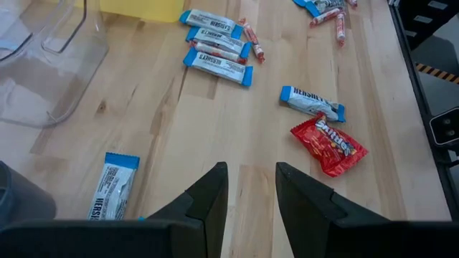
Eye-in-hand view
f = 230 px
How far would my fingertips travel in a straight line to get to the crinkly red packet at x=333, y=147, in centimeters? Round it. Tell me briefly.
Measured at the fingertips, my distance to the crinkly red packet at x=333, y=147 is 21 centimeters.
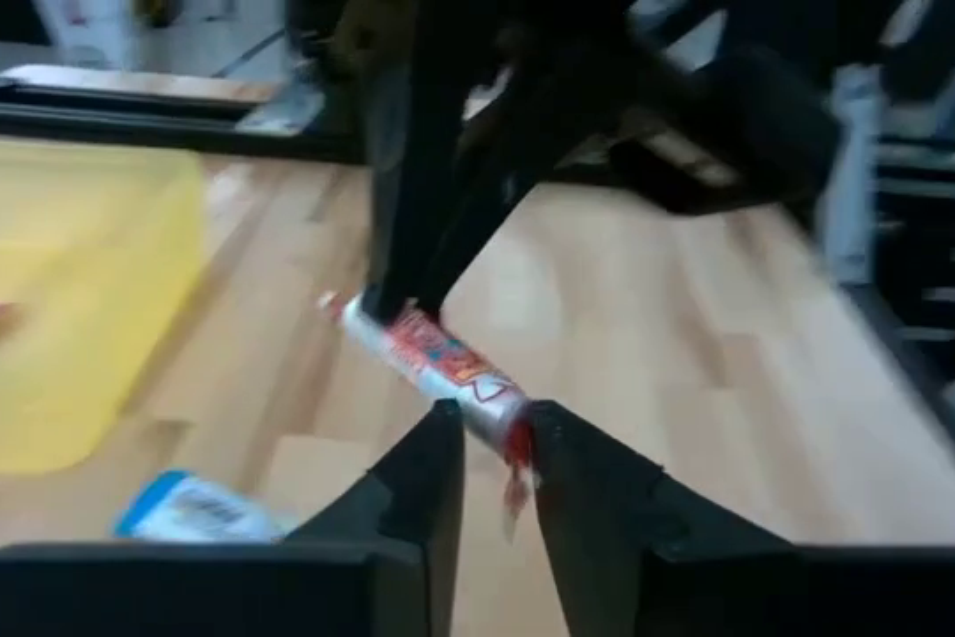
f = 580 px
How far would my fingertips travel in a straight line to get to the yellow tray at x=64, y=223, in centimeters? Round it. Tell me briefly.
Measured at the fingertips, my distance to the yellow tray at x=64, y=223 is 37 centimeters.
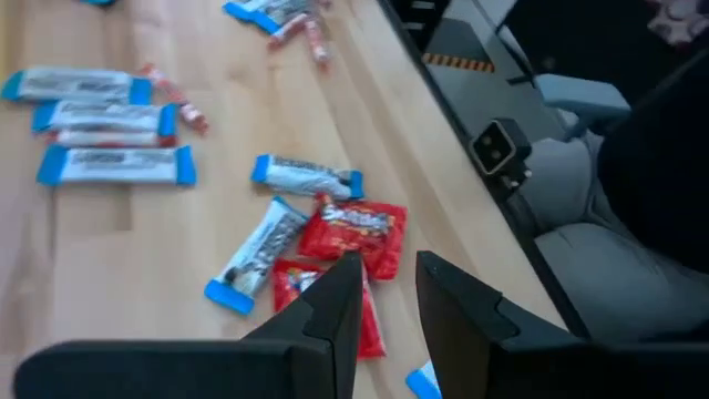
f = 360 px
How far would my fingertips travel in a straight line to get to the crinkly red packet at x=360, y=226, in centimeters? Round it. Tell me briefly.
Measured at the fingertips, my distance to the crinkly red packet at x=360, y=226 is 18 centimeters.
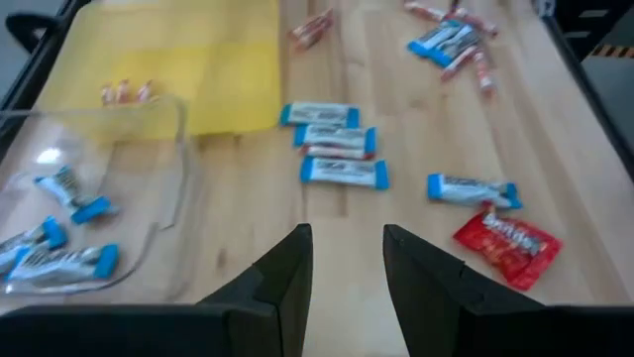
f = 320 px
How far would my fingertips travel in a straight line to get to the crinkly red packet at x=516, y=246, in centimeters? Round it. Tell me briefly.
Measured at the fingertips, my distance to the crinkly red packet at x=516, y=246 is 27 centimeters.
